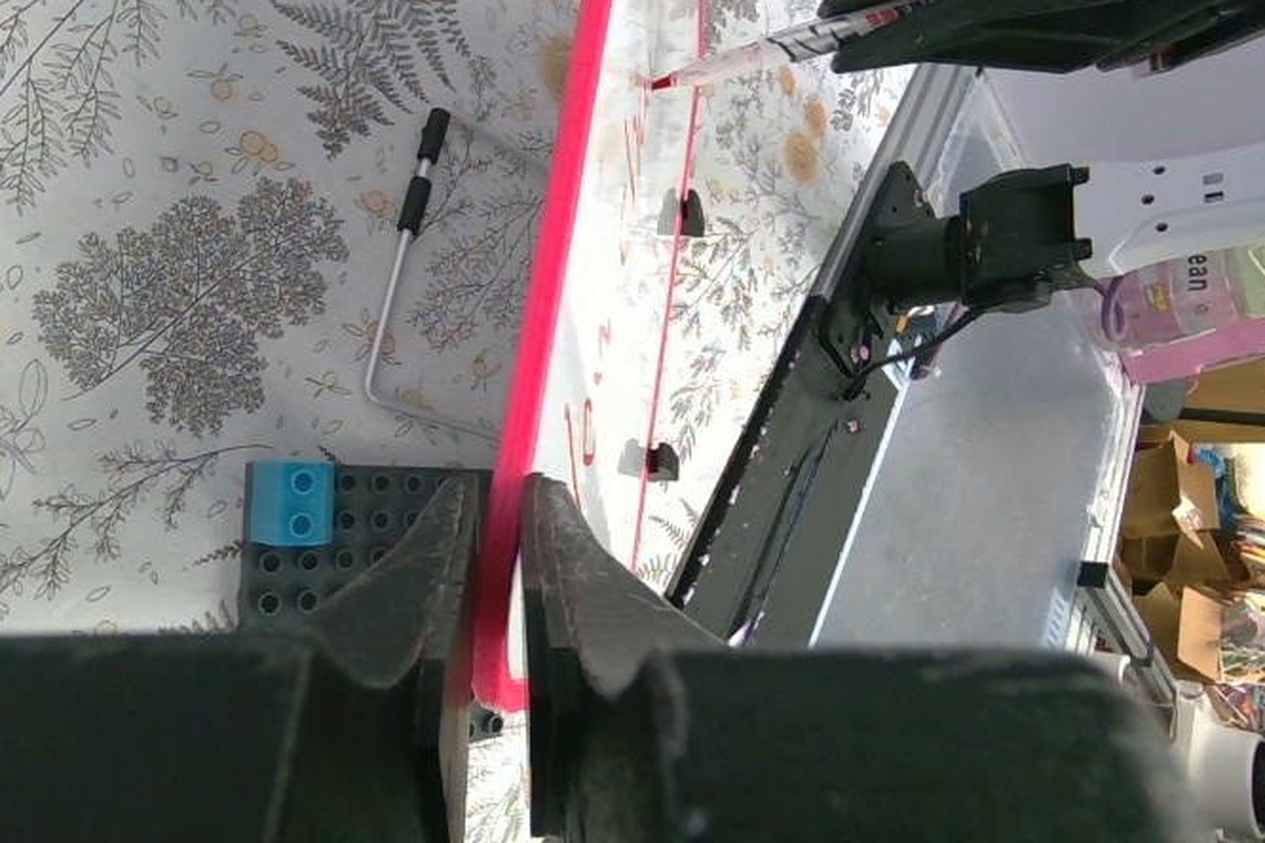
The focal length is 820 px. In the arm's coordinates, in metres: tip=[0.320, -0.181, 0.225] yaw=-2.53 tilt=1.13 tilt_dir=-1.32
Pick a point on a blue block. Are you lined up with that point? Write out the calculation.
Blue block: at (289, 487)
Spot straight below the gripper: (192, 502)
Offset right in the image: about 0.028 m
Offset up in the image: about 0.006 m
Image right, in the arm's axes = (cos(yaw), sin(yaw)) = (cos(-2.53), sin(-2.53)) = (-0.819, -0.574)
Image up, in the arm's axes = (-sin(yaw), cos(yaw)) = (0.574, -0.819)
Move = offset right * image right + offset up * image up = 0.028 * (-0.819, -0.574) + 0.006 * (0.574, -0.819) = (-0.019, -0.021) m
Target = tip + move = (0.320, -0.181) + (-0.019, -0.021) = (0.301, -0.202) m
Length of the move = sqrt((-0.019)^2 + (-0.021)^2) = 0.028 m
Lined up (within 0.02 m)? 0.028 >= 0.02, so no
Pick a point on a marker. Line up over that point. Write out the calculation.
Marker: at (815, 37)
Spot straight below the gripper: (192, 502)
Offset right in the image: about 0.124 m
Offset up in the image: about 0.142 m
Image right, in the arm's axes = (cos(yaw), sin(yaw)) = (cos(-2.53), sin(-2.53)) = (-0.819, -0.574)
Image up, in the arm's axes = (-sin(yaw), cos(yaw)) = (0.574, -0.819)
Move = offset right * image right + offset up * image up = 0.124 * (-0.819, -0.574) + 0.142 * (0.574, -0.819) = (-0.020, -0.187) m
Target = tip + move = (0.320, -0.181) + (-0.020, -0.187) = (0.300, -0.368) m
Length of the move = sqrt((-0.020)^2 + (-0.187)^2) = 0.188 m
Lined up before the move (within 0.02 m)? 0.188 >= 0.02, so no
